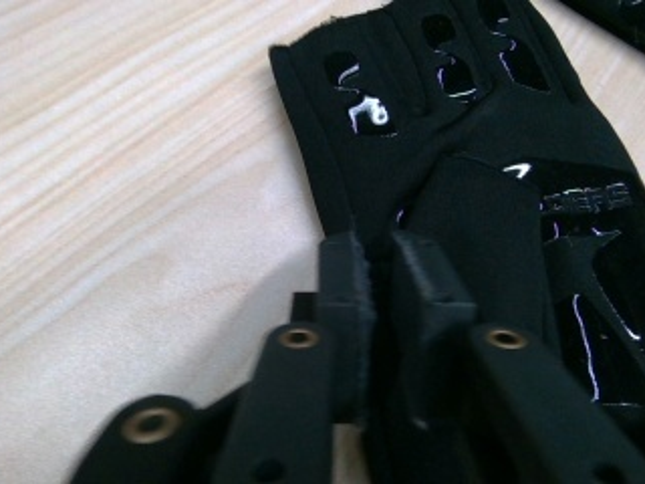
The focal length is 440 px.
Q: What is the distance between the spot at (x=41, y=400) and the spot at (x=254, y=327), measured point to point? (in inches)
A: Roughly 2.0 inches in a straight line.
Q: Work out which of the spot at (x=573, y=59) and the spot at (x=577, y=180) is closer to the camera.
A: The spot at (x=577, y=180) is closest.
Q: dist the spot at (x=93, y=349) to the spot at (x=13, y=297)? (in inches)
A: About 1.0 inches, straight-line.
